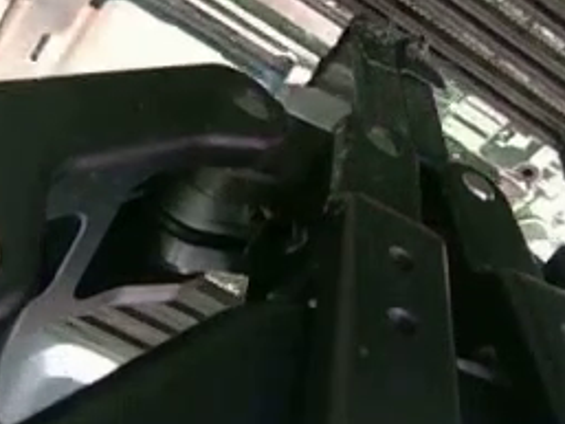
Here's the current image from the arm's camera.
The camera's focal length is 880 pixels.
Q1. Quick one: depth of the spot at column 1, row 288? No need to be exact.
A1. approximately 7 cm

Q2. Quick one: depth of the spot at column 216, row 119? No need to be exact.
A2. approximately 10 cm

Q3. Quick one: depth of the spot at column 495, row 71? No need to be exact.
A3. approximately 17 cm

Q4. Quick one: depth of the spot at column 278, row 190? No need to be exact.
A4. approximately 11 cm

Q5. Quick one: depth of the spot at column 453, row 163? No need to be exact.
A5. approximately 13 cm

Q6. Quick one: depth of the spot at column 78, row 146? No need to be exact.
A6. approximately 9 cm

